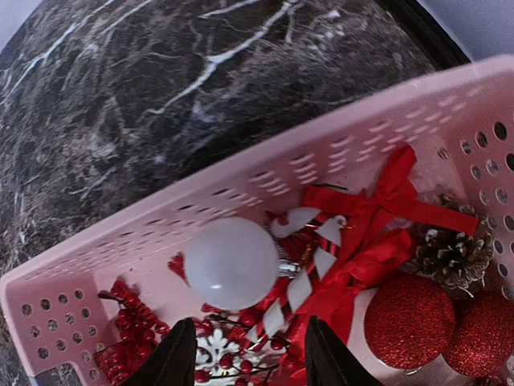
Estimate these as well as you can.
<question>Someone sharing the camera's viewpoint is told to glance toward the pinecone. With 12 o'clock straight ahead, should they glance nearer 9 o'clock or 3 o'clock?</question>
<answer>3 o'clock</answer>
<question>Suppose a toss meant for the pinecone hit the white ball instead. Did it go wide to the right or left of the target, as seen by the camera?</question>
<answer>left</answer>
